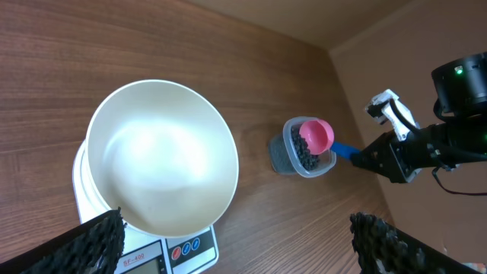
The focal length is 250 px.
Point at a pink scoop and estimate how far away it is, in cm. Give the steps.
Location: (316, 133)
Opposite edges: (310, 120), (326, 149)
Apparent span = sqrt((326 - 310)^2 + (149 - 120)^2) = 33 px
Actual span ≈ 6.6 cm
Distance = focal length * actual span / apparent span = 250 * 6.6 / 33 = 50.0 cm
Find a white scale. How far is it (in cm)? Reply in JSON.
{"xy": [185, 255], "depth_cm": 31.3}
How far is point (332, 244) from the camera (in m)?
0.562
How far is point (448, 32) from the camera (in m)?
0.669
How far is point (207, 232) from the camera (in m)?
0.342
